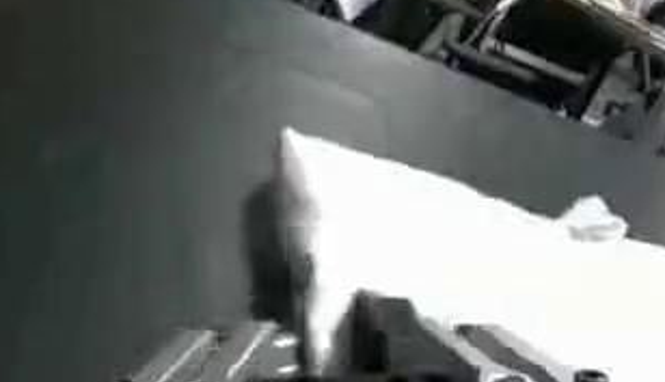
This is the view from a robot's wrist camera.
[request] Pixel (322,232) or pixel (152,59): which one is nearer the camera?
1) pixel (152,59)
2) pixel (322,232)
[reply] 2
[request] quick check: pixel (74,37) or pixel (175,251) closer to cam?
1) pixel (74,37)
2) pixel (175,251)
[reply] 2
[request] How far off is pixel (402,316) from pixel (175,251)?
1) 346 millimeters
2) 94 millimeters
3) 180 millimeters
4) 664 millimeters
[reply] 2
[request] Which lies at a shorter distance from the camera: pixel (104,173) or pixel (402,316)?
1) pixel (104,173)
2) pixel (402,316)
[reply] 2
